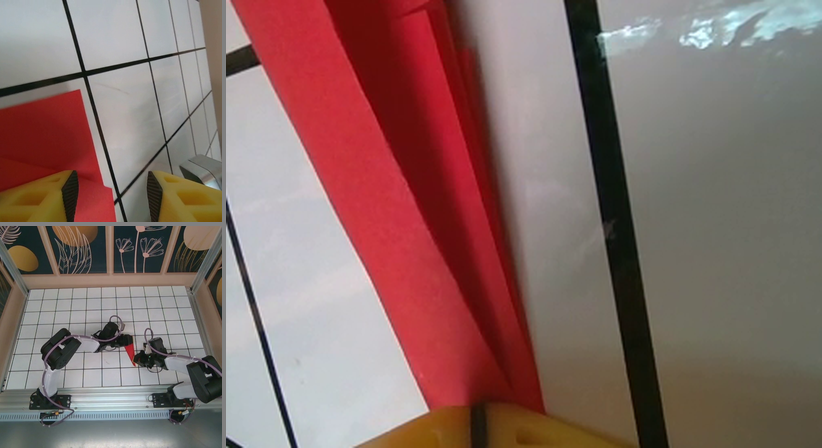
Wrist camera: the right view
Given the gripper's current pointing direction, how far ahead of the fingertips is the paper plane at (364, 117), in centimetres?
Around 1.1 centimetres.

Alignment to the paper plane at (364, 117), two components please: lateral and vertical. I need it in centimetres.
Left by 1.5 centimetres; up by 4.6 centimetres.

